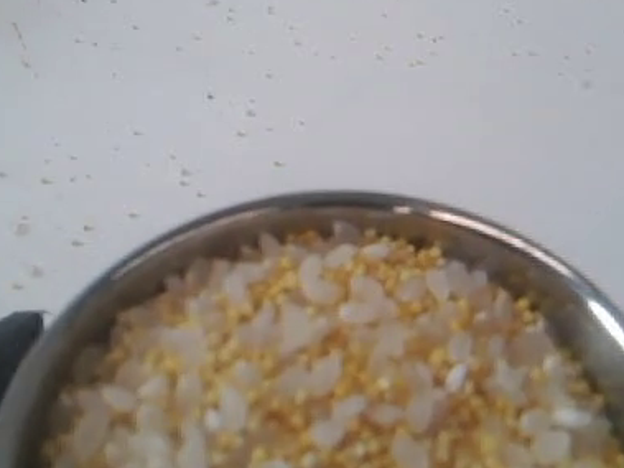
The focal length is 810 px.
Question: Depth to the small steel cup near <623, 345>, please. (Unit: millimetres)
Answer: About 90 millimetres.

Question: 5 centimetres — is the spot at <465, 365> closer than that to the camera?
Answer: No.

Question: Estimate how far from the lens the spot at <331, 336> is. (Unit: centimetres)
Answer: Roughly 9.3 centimetres.

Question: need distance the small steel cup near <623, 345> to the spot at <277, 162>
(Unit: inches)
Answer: ~6.1 inches

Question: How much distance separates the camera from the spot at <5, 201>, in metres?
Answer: 0.221 metres, roughly.

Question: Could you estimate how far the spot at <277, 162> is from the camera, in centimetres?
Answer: Close to 23.4 centimetres.

